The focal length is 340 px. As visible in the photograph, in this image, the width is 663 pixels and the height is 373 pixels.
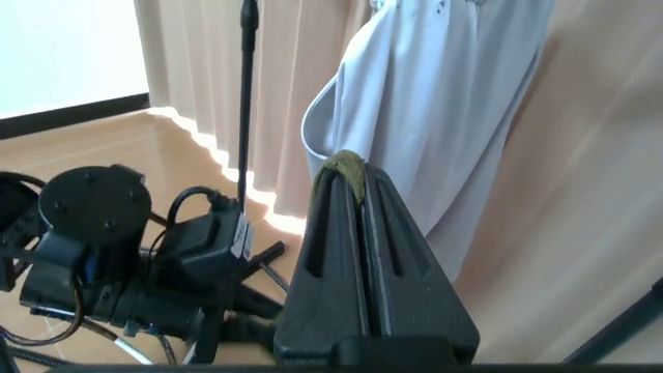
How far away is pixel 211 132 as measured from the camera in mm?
1257

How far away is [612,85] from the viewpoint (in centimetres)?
51.0

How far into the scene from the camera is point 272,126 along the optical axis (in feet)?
3.33

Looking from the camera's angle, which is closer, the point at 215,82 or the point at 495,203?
the point at 495,203

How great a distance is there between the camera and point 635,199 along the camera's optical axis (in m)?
0.55

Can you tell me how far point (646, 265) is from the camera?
0.56 metres

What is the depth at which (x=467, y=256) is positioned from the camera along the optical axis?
0.78 meters

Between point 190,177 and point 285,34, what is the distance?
0.69 meters

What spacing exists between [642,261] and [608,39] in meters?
0.37

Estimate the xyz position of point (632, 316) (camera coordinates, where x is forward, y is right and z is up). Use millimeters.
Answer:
(389, 355, -153)

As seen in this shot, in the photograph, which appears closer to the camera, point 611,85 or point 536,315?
point 611,85

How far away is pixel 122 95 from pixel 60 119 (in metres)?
0.28

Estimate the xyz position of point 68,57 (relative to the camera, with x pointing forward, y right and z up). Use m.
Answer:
(1.397, -1.108, 0.549)

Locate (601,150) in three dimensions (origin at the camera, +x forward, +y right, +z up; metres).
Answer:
(0.549, 0.450, 0.060)

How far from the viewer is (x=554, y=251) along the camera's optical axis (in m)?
0.65

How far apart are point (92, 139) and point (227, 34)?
813mm

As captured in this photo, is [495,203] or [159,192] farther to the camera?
[159,192]

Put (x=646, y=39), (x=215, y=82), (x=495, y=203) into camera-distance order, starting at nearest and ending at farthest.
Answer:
(x=646, y=39) < (x=495, y=203) < (x=215, y=82)

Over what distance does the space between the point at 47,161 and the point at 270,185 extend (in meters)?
0.87

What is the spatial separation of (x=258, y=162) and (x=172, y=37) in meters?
0.53

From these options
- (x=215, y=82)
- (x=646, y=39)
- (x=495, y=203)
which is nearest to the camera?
(x=646, y=39)

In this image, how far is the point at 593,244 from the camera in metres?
0.61

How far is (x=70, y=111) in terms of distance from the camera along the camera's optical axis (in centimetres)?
147.3
